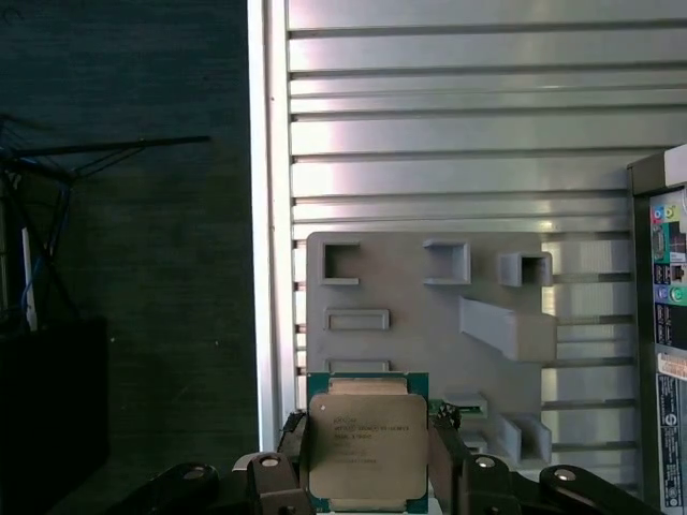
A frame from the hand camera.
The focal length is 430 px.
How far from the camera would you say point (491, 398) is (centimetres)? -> Maybe 39.1 centimetres.
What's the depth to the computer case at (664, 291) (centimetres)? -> The camera is 36.4 centimetres from the computer case at (664, 291).
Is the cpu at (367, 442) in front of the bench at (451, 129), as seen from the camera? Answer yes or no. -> Yes
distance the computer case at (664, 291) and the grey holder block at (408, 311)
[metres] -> They're about 0.221 metres apart.
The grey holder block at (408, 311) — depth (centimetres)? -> 39.1 centimetres or so.
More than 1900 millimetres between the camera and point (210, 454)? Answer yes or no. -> No
